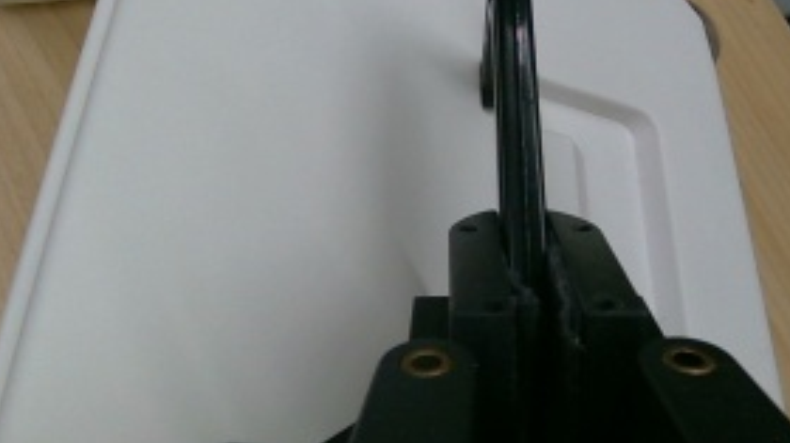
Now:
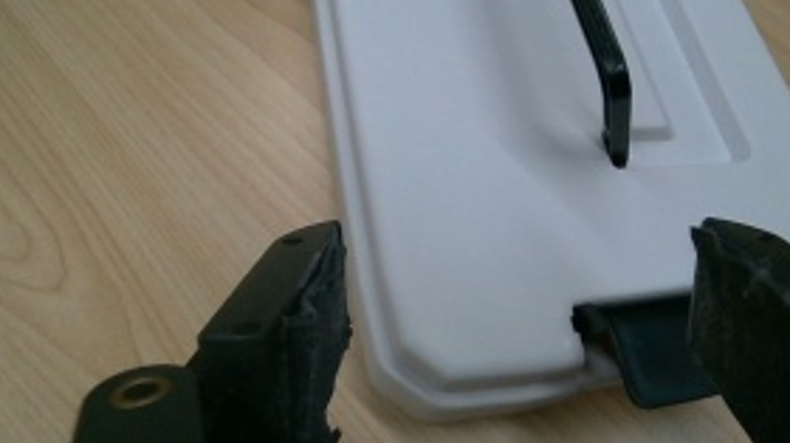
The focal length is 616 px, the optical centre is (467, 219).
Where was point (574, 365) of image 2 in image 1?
out of view
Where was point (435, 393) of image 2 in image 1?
out of view
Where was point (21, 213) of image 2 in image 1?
out of view
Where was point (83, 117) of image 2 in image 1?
out of view
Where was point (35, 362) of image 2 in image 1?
out of view
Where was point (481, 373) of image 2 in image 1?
out of view
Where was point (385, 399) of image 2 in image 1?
out of view
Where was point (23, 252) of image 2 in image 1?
out of view
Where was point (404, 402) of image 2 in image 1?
out of view
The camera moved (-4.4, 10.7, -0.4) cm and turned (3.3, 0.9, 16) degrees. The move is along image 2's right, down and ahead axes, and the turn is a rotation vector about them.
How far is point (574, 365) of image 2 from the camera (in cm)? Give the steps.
Match in image 1: out of view, so can't triangulate
Depth ≈ 17.0 cm
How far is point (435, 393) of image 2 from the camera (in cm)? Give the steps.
Match in image 1: out of view, so can't triangulate
Depth ≈ 16.7 cm
